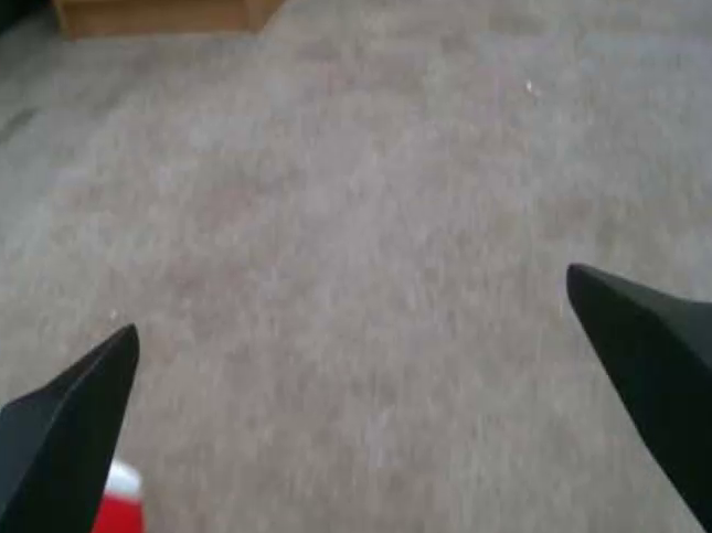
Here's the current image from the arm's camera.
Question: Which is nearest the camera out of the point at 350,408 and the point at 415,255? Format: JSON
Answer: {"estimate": "point at 350,408"}

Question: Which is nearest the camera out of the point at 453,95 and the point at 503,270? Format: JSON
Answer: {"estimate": "point at 503,270"}

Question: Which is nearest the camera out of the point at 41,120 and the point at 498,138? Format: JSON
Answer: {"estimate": "point at 498,138"}

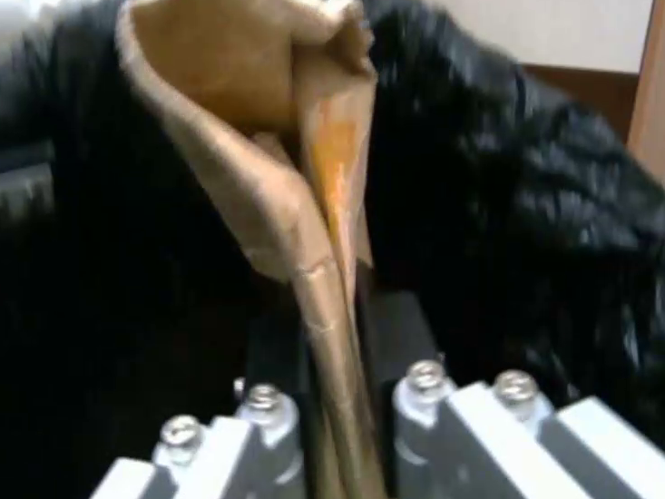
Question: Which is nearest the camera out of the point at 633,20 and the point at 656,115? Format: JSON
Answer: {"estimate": "point at 633,20"}

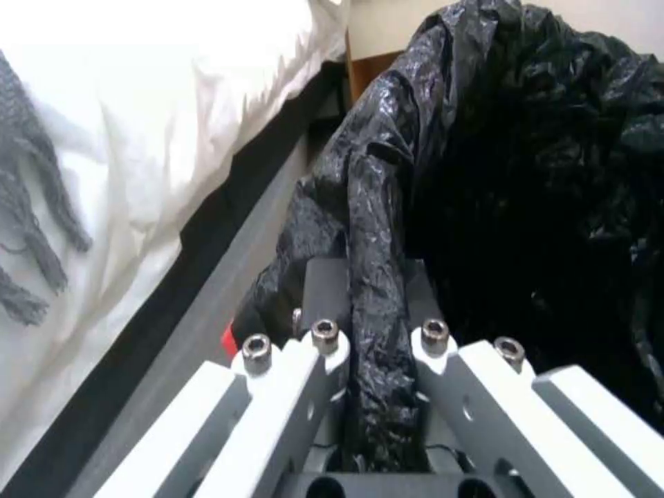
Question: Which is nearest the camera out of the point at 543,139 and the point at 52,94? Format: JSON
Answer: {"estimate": "point at 543,139"}

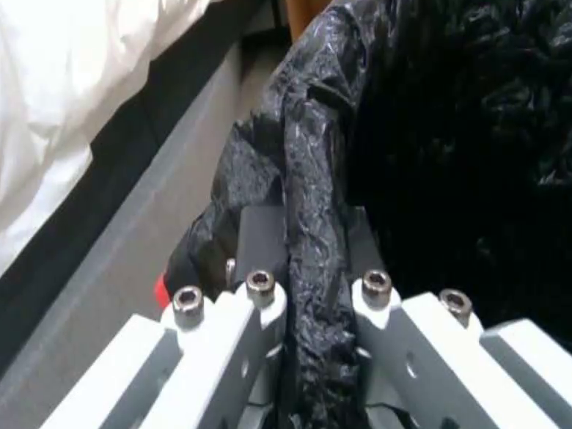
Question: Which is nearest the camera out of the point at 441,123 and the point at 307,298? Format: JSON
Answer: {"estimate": "point at 307,298"}

